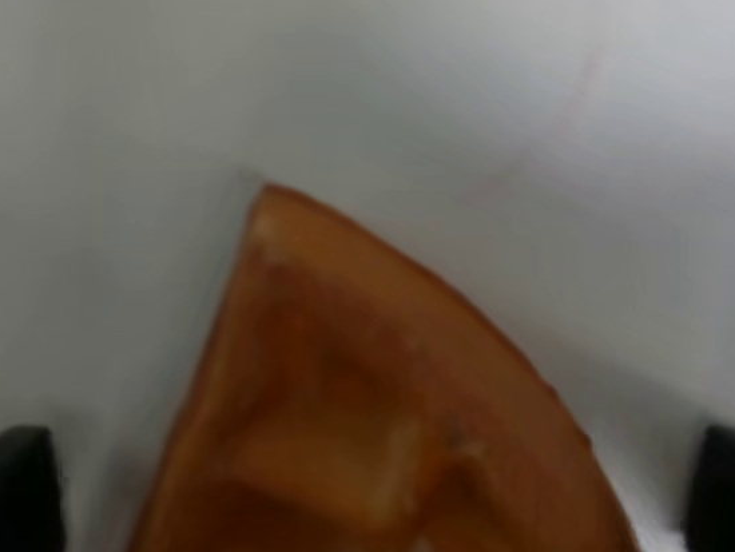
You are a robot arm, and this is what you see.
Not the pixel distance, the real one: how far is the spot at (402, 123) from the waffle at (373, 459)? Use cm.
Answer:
4.3 cm.
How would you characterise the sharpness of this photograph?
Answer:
Blurry and lacking fine detail
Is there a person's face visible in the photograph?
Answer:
No, there is no face visible in the photograph.
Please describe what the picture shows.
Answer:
The picture shows a brown, wedge-shaped item resembling a piece of waffle on a pale grey surface, with dark gripper tips at the lower left and right edges.
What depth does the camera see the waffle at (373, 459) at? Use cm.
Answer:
9.9 cm.
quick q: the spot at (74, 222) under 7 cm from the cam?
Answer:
No.
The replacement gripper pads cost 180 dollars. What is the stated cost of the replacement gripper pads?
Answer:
The stated cost of the replacement gripper pads is 180 dollars.
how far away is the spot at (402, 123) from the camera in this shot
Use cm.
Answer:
10.6 cm.
